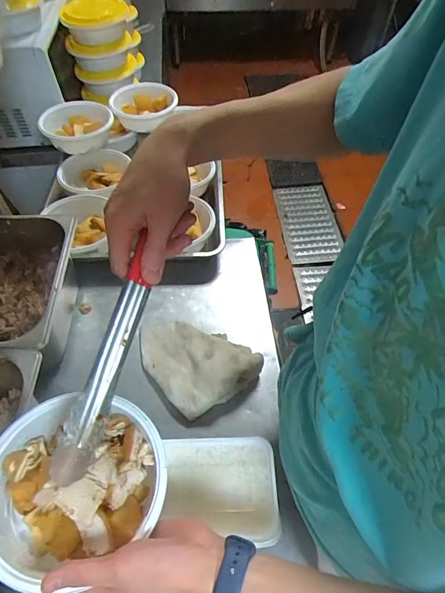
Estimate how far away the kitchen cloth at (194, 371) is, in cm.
64.4
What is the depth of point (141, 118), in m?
0.98
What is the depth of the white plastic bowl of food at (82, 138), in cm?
95.9
